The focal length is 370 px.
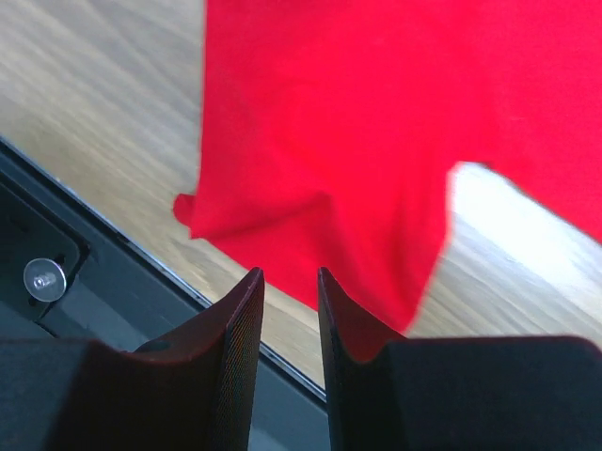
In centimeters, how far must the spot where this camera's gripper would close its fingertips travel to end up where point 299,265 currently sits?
7.5

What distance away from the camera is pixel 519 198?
0.204m

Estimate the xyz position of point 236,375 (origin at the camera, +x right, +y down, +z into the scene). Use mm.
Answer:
(-16, 36, 90)

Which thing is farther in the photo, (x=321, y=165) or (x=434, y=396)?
(x=321, y=165)

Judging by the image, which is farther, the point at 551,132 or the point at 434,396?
the point at 551,132

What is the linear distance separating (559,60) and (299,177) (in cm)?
14.8

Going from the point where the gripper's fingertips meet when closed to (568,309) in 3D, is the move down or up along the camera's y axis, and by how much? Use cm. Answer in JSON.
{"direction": "down", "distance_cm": 2.8}

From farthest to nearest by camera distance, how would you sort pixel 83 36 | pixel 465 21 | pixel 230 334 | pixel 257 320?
pixel 83 36 → pixel 465 21 → pixel 257 320 → pixel 230 334

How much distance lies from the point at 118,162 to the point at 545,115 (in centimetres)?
24.6

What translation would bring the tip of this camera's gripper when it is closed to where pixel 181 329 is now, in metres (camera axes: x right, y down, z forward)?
(-0.023, 0.005, -0.061)

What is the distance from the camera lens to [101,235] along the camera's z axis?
23.9 centimetres

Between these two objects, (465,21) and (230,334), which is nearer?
(230,334)

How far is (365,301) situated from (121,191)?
0.543 ft

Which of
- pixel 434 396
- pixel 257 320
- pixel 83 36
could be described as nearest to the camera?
pixel 434 396

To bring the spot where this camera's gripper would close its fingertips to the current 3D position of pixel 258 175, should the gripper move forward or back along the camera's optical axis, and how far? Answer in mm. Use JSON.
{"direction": "forward", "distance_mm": 59}

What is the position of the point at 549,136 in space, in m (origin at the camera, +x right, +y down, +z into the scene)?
(0.132, -0.049, 0.196)

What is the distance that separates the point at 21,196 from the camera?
0.769 feet

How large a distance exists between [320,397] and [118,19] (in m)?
0.262

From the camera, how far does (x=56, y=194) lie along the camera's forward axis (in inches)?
9.33

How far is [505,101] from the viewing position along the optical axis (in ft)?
0.638

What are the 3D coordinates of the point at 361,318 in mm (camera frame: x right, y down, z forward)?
(15, 23, 93)

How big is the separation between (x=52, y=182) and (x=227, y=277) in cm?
13.0

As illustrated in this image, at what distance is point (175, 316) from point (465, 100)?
217 millimetres

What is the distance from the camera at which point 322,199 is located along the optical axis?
0.685 feet

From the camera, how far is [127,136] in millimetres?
224

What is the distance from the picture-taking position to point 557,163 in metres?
0.198

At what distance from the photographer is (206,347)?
0.242 feet
